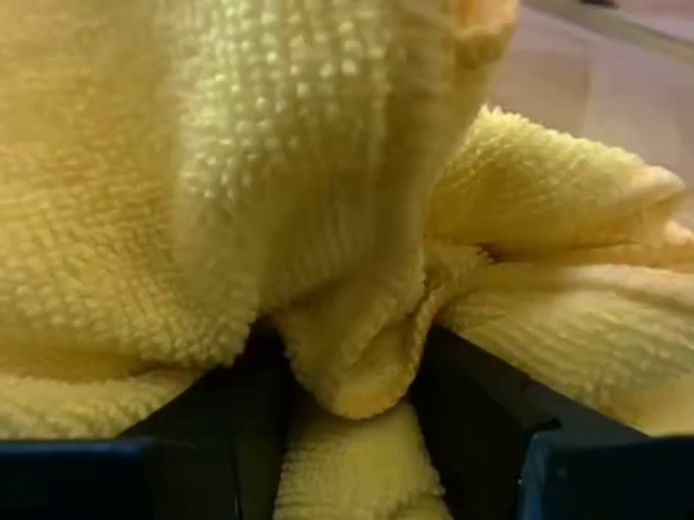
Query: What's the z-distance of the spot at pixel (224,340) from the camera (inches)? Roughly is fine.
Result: 3
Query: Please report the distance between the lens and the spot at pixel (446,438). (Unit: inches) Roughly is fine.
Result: 3
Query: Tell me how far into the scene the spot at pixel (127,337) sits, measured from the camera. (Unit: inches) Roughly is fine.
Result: 3
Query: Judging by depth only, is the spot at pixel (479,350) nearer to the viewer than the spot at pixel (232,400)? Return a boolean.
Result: false
